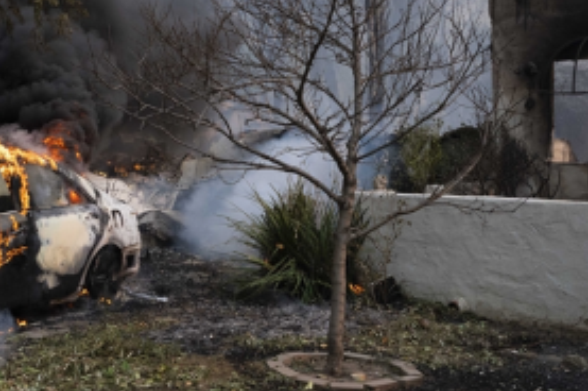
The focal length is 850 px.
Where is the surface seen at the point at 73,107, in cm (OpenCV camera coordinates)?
(-288, -115, 1086)

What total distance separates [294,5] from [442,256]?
3266mm

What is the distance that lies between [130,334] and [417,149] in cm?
550

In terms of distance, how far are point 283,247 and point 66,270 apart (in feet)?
8.30

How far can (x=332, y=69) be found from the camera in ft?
117

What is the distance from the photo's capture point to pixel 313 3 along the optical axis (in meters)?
5.96

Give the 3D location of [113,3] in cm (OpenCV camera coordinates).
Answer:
(-339, -360, 1568)

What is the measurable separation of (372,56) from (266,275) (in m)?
3.10

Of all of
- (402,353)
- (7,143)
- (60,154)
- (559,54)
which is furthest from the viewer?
(559,54)

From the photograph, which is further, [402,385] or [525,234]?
[525,234]

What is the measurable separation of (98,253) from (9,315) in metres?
1.26

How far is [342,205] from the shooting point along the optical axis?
5.59 m

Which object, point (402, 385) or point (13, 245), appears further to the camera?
point (13, 245)

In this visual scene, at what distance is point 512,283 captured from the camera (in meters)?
7.70

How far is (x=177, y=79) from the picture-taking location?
5826 millimetres

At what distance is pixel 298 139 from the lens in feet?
55.2

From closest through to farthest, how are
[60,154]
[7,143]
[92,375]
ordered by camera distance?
1. [92,375]
2. [7,143]
3. [60,154]

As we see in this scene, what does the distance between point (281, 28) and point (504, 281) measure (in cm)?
330

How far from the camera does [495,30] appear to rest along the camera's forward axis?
501 inches

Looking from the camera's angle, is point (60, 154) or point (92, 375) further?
point (60, 154)

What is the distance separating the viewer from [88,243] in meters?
7.57

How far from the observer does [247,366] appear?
5.95 m

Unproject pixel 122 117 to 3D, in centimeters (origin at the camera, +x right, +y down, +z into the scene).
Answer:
(-273, -123, 1329)
